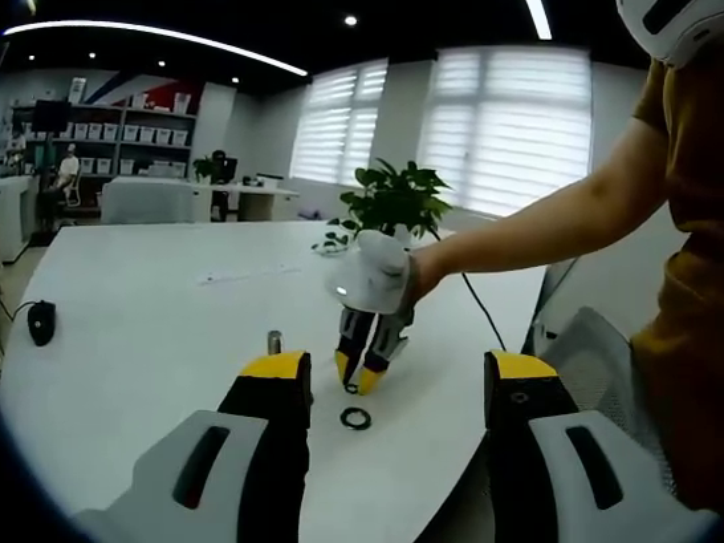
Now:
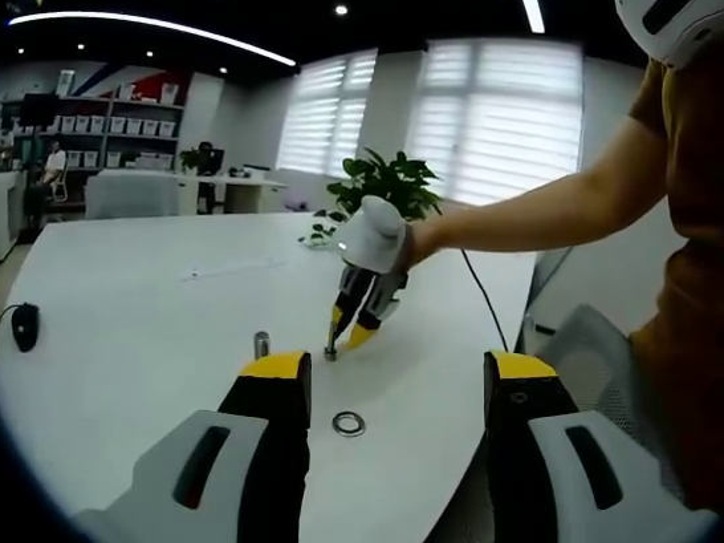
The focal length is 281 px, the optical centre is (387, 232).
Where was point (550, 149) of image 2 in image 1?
[560, 156]
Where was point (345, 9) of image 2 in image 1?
[354, 20]
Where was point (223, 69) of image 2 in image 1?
[235, 79]
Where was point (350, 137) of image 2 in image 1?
[363, 146]
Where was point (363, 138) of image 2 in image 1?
[376, 148]
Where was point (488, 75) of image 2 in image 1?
[497, 82]
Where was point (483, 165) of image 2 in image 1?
[494, 173]
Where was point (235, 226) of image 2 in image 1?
[248, 233]
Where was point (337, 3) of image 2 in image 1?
[346, 14]
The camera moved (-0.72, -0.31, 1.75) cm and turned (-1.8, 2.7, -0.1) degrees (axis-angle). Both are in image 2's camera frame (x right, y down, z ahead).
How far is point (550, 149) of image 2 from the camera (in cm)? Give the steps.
In image 1: (560, 156)
Lens distortion: too large to triangulate
Estimated depth ≈ 211.7 cm
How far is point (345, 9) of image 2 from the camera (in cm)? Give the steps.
In image 1: (354, 20)
Lens distortion: too large to triangulate
Estimated depth ≈ 254.4 cm
